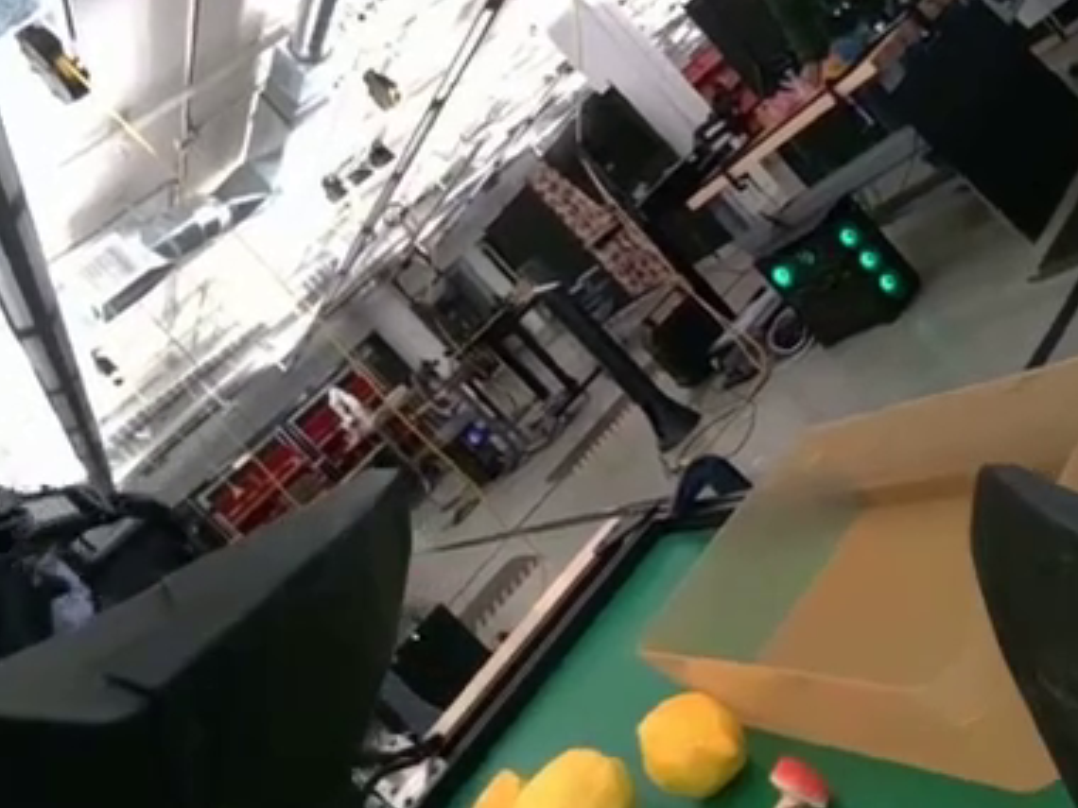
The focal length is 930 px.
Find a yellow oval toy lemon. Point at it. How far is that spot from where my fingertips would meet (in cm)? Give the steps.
Where the fingertips would meet: pixel (691, 514), depth ≈ 10.9 cm
Yellow oval toy lemon: pixel (693, 738), depth ≈ 47.8 cm
Forward = object depth − fingertip depth = 47.8 − 10.9 = 36.9 cm
Right of the fingertips ≈ 3.7 cm
Down from the fingertips ≈ 17.9 cm
Distance = √(forward² + right² + down²) = √(36.9² + 3.7² + 17.9²) = 41.2 cm
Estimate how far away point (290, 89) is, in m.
5.119
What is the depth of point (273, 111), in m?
5.136
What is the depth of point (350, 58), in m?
5.177
